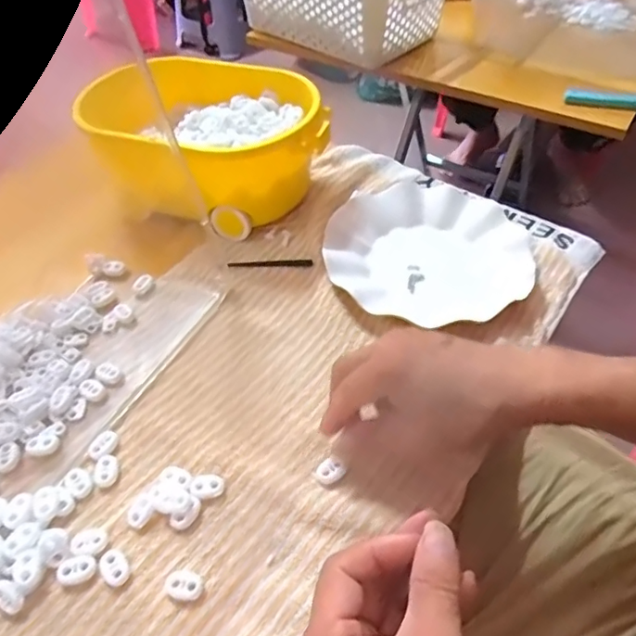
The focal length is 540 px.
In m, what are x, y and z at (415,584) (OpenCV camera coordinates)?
(0.044, 0.119, 0.242)

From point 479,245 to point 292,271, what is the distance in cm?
17.8

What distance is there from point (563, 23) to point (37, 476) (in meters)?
1.014

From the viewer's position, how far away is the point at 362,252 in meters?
0.513

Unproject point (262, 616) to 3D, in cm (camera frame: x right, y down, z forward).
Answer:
(-3.2, 17.5, 31.6)

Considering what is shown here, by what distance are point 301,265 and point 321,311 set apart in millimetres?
60

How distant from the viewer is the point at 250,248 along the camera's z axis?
524mm

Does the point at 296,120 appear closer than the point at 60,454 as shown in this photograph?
No

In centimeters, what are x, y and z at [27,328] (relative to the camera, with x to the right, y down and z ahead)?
(-24.2, 0.9, 44.9)

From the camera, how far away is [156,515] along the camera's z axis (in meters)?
0.355

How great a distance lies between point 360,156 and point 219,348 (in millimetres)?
301

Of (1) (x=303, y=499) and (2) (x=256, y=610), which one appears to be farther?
(1) (x=303, y=499)

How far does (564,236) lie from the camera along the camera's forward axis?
52.8 cm

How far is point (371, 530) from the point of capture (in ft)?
1.119

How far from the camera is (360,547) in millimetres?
261

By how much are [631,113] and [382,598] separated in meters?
0.711

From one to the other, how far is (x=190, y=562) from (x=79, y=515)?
0.277 ft

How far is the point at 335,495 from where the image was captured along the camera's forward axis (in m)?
0.357

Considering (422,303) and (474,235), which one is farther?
(474,235)

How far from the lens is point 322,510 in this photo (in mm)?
351

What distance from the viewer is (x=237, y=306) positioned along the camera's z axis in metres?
0.478

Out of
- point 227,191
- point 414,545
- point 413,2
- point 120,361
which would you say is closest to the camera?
point 414,545

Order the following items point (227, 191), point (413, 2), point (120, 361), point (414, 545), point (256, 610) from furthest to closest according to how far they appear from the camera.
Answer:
point (413, 2) → point (227, 191) → point (120, 361) → point (256, 610) → point (414, 545)
